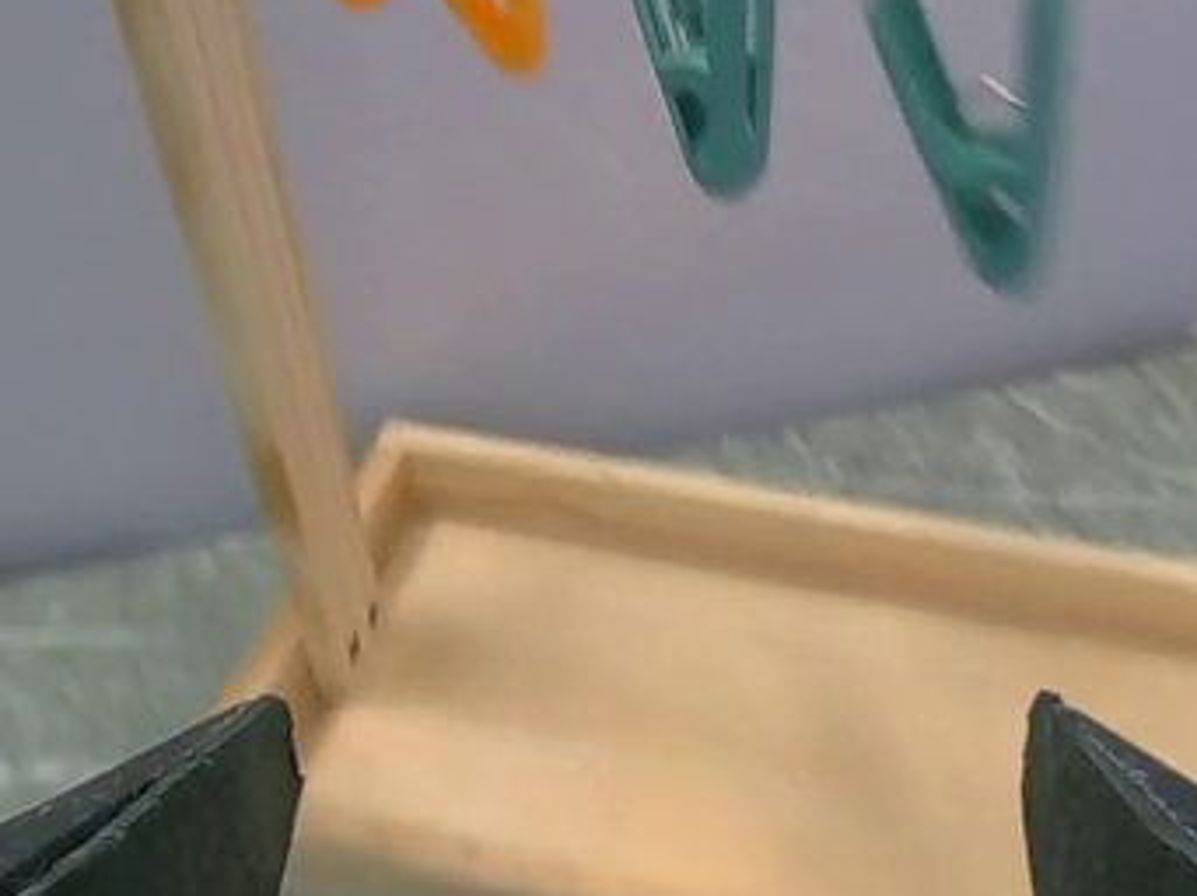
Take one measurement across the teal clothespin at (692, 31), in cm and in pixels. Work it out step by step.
Real size ~ 2.3 cm
Opposite edges: (642, 31), (771, 31)
Size in the image = 771 - 642 = 129 px
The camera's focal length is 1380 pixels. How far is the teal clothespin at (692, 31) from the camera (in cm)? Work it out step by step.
Distance from the camera = focal length * real size / size in the image = 1380 * 2.3 / 129 = 24.6 cm
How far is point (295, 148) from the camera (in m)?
0.602
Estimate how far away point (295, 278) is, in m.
0.504
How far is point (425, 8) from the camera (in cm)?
57.7
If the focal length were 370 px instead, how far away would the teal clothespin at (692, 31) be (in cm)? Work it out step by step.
Distance from the camera = focal length * real size / size in the image = 370 * 2.3 / 129 = 6.6 cm
